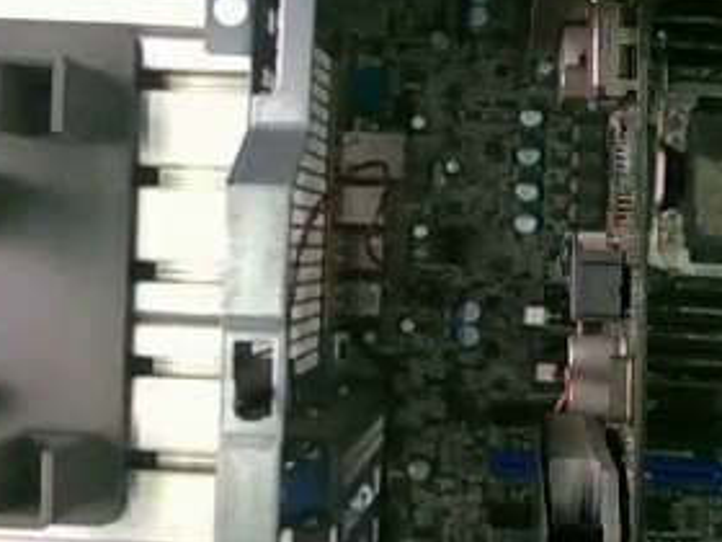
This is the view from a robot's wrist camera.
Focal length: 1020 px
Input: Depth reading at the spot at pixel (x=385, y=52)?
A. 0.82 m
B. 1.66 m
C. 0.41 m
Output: C. 0.41 m
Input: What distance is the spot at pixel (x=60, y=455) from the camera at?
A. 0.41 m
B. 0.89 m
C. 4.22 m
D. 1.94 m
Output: A. 0.41 m
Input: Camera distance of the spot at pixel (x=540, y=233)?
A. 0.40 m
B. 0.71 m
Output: A. 0.40 m
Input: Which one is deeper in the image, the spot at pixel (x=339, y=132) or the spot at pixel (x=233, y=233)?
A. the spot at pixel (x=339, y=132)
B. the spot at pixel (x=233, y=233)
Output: A. the spot at pixel (x=339, y=132)
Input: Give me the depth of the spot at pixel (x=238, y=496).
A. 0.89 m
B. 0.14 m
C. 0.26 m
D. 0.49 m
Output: C. 0.26 m
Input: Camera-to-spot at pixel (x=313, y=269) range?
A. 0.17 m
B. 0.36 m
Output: B. 0.36 m
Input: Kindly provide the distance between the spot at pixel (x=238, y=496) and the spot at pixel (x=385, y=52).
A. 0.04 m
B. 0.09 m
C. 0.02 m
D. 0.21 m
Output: D. 0.21 m
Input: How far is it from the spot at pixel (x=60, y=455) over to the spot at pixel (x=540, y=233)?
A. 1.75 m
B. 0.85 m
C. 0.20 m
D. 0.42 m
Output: C. 0.20 m
